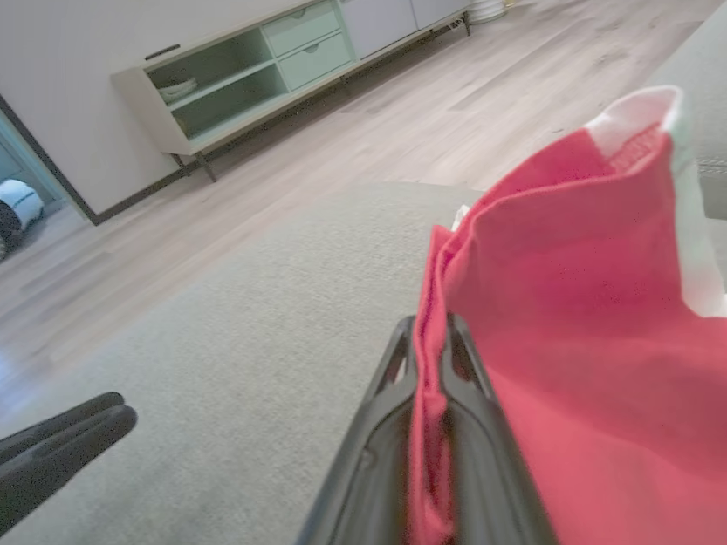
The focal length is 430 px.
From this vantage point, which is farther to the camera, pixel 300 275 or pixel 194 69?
pixel 194 69

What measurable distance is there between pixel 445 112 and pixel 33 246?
6.768 feet

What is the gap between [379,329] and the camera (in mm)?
254

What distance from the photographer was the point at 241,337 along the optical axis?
1.012ft

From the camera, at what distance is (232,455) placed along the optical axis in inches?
8.73

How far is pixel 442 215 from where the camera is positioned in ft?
1.170

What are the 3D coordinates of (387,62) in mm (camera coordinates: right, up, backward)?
(162, 1389, -2913)

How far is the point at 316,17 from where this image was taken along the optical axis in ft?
7.038

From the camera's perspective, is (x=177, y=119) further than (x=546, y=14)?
No

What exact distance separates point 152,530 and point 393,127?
176.3 cm

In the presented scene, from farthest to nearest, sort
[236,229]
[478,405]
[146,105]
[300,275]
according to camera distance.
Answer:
[146,105]
[236,229]
[300,275]
[478,405]

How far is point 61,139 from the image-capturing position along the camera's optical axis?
1.939m

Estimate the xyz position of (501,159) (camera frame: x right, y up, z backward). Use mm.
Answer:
(404, 334, -1237)

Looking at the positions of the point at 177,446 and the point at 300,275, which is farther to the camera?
the point at 300,275

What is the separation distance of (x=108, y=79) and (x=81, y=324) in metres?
1.155

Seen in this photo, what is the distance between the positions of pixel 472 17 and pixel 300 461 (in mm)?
3415

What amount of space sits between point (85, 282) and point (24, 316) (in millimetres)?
220

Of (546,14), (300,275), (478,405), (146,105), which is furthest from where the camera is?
(546,14)

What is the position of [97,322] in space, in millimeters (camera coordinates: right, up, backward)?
(-768, -147, -1352)

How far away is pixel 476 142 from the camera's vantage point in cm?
139.6

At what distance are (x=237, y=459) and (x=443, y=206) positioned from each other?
0.254m

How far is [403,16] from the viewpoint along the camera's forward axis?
8.054ft

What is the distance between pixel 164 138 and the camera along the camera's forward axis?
207.4 cm
